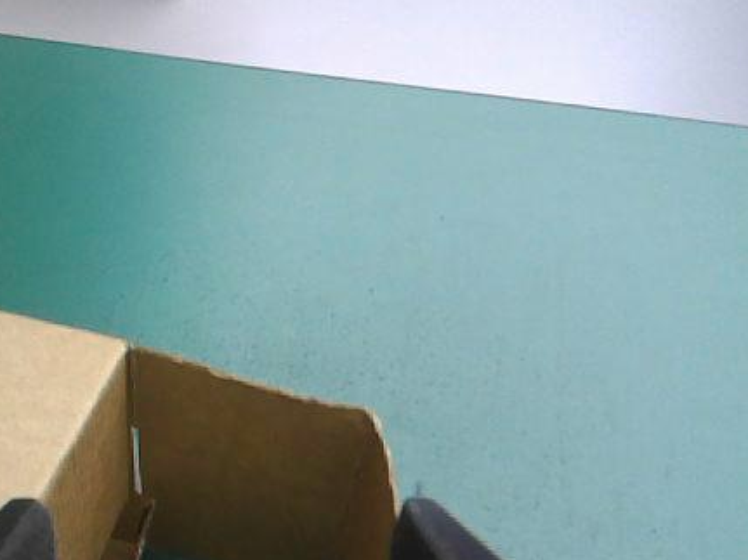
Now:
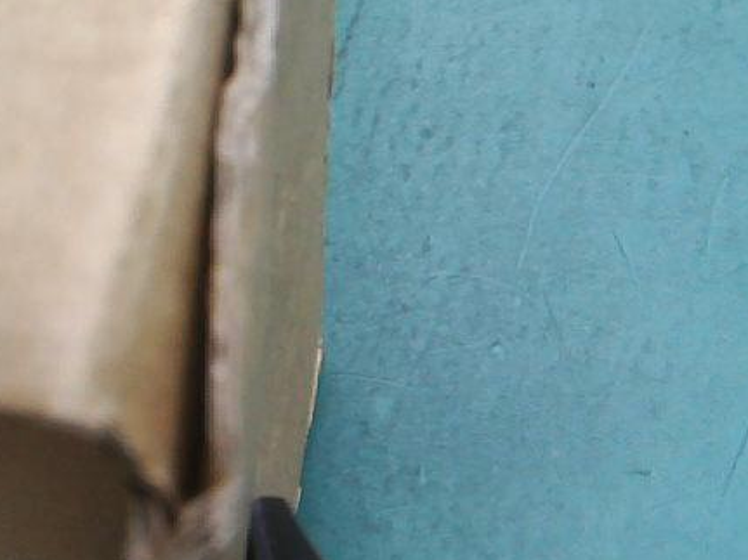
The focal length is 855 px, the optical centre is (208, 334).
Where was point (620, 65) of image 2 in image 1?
[260, 380]
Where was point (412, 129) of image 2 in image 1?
hidden
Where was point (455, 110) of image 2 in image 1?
hidden
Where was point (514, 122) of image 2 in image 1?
hidden
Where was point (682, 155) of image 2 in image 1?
hidden
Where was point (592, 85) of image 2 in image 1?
hidden
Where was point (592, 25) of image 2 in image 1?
[249, 359]
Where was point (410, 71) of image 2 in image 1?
hidden
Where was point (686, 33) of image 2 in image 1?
[291, 366]
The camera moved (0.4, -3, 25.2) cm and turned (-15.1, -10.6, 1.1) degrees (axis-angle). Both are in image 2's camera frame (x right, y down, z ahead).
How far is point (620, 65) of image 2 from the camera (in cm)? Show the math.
Same point in image 1: (260, 380)
Lens distortion: small
Corrected for the turn = (260, 380) rotated by (15.1, 10.6, -1.1) degrees = (425, 147)
Parallax in x = 425 - 620 = -195 px
Pixels from centre = 425 - 208 = 217 px
Depth = (focal length * move right - pixels from centre * move ahead) / parallax = (855 * 0.4 - 217 * 25.2) / (-195) = (342 - 5468.4) / (-195) = -5126.4 / (-195) = 26.3 cm
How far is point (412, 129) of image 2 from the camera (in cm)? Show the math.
Same point in image 1: hidden, so can't triangulate
Depth by eye ≈ 27.6 cm
